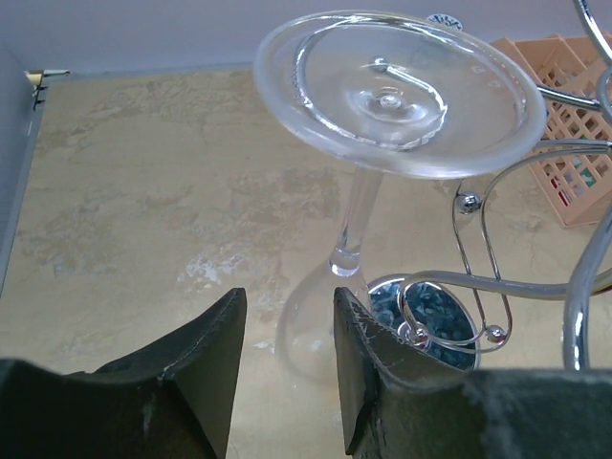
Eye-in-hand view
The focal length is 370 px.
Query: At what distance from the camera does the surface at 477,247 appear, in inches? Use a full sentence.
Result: Looking through the camera, the surface at 477,247 is about 18 in away.
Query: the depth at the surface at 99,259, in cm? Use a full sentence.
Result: From the lens, the surface at 99,259 is about 42 cm away.
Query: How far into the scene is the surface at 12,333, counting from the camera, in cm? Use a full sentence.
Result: Looking through the camera, the surface at 12,333 is about 38 cm away.
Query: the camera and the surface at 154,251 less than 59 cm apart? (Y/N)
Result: Y
